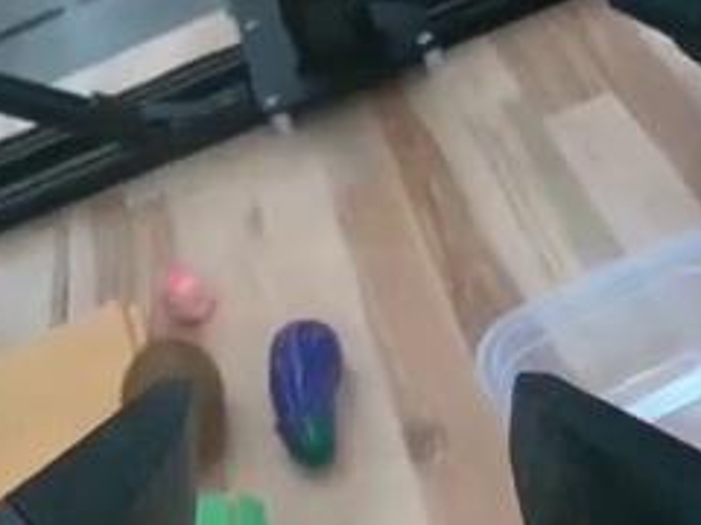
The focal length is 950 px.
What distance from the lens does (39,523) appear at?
69 mm

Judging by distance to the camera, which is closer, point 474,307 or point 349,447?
point 349,447

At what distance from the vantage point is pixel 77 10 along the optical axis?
2.930 m

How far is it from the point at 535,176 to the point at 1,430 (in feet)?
1.058

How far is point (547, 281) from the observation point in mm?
481

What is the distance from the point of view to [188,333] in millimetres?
533

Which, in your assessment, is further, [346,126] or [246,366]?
[346,126]

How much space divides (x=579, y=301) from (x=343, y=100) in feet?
0.930

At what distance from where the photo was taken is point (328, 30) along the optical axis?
0.618 meters

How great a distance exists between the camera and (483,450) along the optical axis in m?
0.426

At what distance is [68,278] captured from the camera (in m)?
0.601

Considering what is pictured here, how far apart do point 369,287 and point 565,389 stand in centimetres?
41.2

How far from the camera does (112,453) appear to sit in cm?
8.3

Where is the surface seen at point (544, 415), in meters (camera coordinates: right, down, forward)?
(0.019, 0.015, 0.098)

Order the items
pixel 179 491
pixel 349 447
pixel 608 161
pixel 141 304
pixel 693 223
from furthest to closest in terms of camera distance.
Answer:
pixel 141 304 > pixel 608 161 > pixel 693 223 > pixel 349 447 > pixel 179 491

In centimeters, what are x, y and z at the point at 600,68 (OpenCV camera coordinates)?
(14.7, -11.6, 57.9)

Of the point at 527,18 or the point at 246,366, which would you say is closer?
the point at 246,366

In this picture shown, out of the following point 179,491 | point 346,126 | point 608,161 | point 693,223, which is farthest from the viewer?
point 346,126

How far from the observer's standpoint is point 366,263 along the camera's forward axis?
0.527m

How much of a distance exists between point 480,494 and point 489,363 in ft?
0.200

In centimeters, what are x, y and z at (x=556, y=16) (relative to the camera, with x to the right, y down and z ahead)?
(13.2, -16.0, 62.7)

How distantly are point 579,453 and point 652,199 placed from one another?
16.96 inches

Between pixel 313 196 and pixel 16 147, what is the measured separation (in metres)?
0.264
